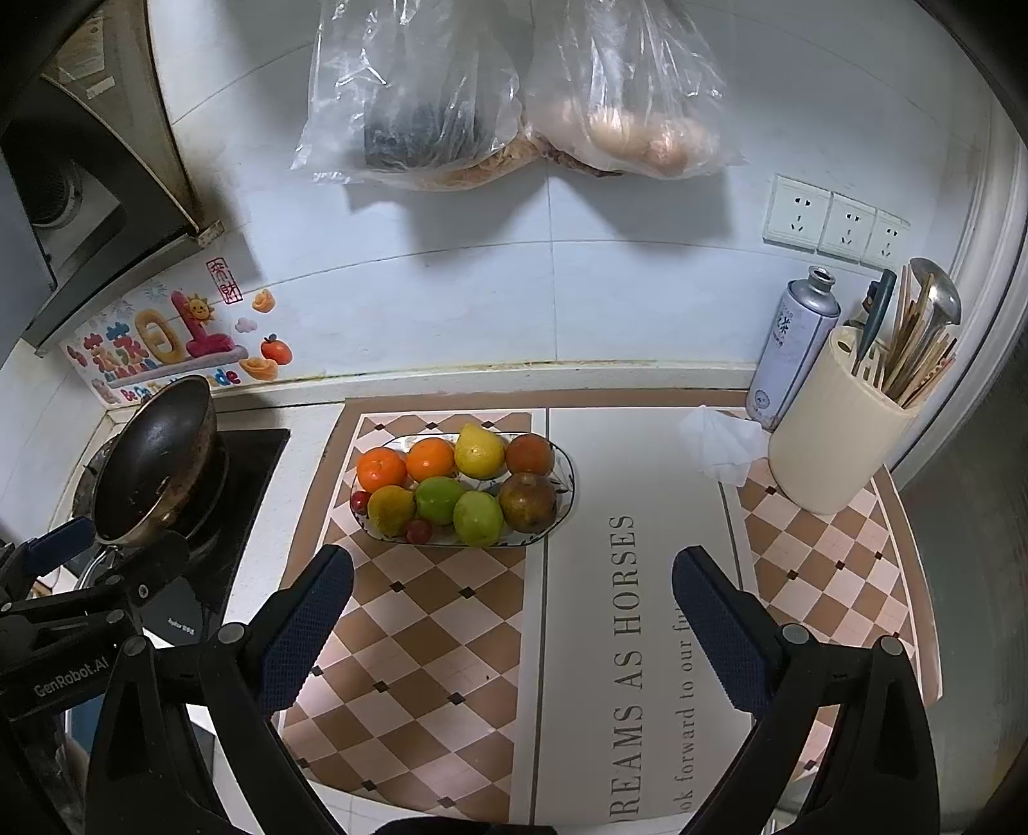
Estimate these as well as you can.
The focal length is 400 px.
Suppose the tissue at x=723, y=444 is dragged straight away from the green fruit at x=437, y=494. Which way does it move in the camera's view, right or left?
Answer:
Right
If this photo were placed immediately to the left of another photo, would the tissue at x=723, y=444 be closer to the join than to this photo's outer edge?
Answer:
Yes
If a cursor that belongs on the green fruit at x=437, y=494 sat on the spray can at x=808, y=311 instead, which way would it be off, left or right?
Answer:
Right
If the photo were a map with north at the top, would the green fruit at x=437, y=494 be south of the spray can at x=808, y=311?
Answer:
Yes
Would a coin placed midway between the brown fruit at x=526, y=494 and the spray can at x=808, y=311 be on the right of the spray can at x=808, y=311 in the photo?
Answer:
No
